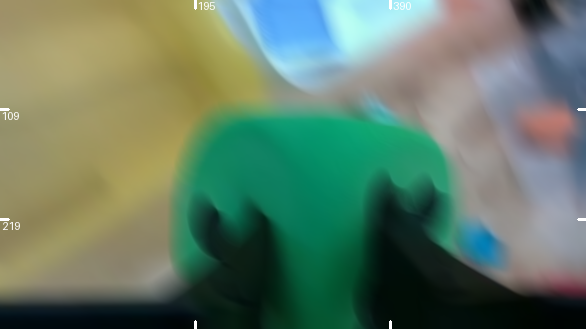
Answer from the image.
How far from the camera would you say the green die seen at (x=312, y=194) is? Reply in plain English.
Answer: Close to 8.5 cm.
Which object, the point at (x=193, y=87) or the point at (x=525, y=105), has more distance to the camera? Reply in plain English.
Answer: The point at (x=525, y=105) is further.
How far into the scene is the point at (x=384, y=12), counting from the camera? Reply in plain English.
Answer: Depth: 33.7 cm.
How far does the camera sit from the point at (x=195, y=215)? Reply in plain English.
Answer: Around 12.4 cm.
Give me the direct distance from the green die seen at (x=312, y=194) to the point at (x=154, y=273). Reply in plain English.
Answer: Roughly 18.4 cm.
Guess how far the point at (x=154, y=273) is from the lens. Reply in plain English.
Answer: I'd say 22.9 cm.
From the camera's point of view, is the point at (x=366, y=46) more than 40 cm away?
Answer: No.
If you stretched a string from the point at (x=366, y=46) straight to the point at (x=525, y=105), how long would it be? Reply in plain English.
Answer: I'd say 30.4 cm.
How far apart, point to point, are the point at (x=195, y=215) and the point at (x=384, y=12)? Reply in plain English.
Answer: About 29.4 cm apart.
